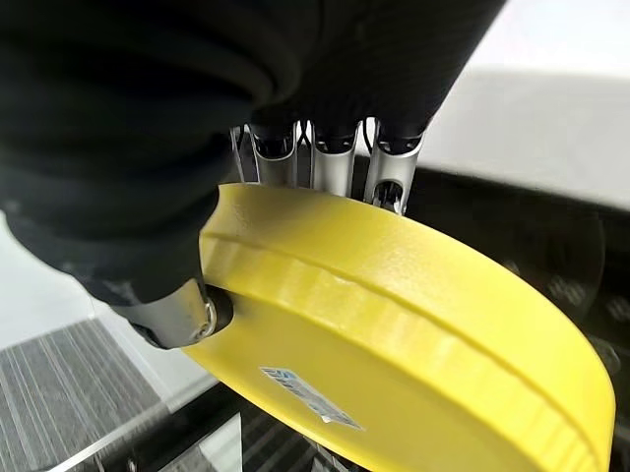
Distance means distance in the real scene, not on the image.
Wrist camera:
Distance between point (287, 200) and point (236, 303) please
4.5 cm
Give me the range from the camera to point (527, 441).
7.6 cm
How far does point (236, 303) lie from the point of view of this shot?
11.6 cm
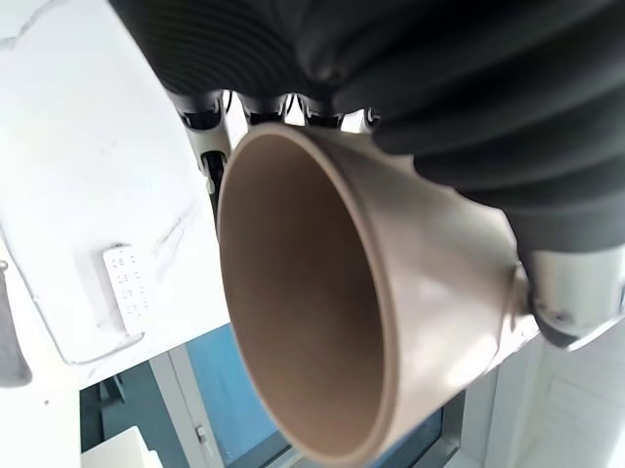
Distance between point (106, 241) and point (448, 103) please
80.7 cm
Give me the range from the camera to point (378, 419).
7.3 cm
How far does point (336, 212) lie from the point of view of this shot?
14.0 cm
